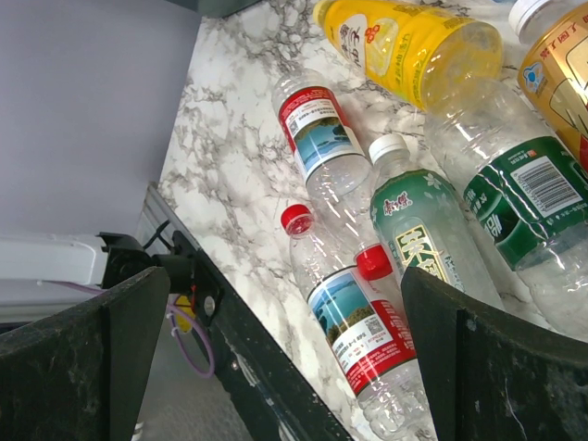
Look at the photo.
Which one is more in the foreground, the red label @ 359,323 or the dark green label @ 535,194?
the dark green label

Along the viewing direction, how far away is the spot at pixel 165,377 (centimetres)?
about 71.5 centimetres

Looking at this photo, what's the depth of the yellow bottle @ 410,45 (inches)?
about 10.8 inches

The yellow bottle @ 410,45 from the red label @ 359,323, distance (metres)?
about 0.205 metres

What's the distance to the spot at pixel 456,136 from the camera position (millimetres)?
about 261 millimetres

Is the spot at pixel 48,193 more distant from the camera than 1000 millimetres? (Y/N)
N

